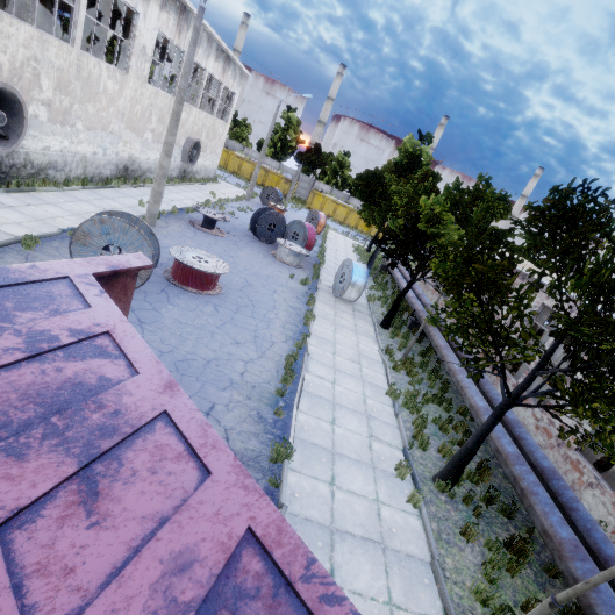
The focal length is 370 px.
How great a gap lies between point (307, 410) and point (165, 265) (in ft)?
26.9

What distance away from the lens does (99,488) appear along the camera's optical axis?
7.07 feet

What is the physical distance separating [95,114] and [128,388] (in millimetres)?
19971

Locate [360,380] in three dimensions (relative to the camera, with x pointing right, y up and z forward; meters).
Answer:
(1.75, -2.41, 11.88)

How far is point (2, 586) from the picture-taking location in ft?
5.13

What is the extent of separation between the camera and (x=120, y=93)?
64.1 feet

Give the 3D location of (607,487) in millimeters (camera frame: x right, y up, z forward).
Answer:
(8080, -4862, 9438)

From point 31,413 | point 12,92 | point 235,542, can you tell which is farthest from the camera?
point 12,92

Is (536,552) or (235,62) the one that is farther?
(235,62)

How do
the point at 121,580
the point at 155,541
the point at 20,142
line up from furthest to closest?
1. the point at 20,142
2. the point at 155,541
3. the point at 121,580

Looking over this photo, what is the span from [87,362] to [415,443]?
8.84 meters

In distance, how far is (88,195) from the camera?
1780 cm

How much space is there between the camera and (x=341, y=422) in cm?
931

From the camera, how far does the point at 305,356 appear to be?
11.5 meters

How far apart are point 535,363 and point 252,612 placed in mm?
15235

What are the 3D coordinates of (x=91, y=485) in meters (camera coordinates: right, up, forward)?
(-1.27, -1.05, 2.15)

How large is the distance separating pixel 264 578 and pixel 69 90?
20.0 m

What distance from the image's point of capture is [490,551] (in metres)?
6.79

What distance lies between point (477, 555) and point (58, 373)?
8047 millimetres

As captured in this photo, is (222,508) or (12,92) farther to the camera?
(12,92)

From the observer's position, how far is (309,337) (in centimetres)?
1293

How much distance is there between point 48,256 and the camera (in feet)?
36.5

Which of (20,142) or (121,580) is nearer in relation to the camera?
(121,580)
